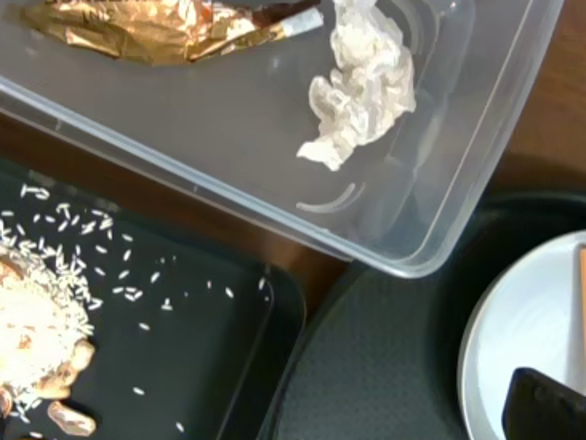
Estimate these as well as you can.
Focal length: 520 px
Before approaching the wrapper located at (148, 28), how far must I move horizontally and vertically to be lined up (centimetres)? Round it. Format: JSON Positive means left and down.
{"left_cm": 6, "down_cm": -4}
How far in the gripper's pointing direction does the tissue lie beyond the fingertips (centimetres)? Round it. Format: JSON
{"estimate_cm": 21}
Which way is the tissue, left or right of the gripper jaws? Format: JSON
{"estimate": "right"}
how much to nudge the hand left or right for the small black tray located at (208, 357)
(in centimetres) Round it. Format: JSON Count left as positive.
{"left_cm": 3}
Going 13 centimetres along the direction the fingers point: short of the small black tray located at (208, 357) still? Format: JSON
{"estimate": true}
